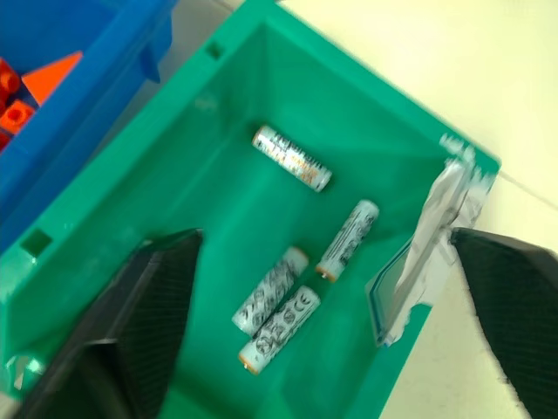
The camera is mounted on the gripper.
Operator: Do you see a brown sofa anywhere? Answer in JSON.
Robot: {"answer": false}
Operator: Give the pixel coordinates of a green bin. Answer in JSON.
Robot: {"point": [261, 105]}
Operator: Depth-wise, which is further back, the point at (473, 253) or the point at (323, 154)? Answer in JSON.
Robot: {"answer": "point at (323, 154)"}
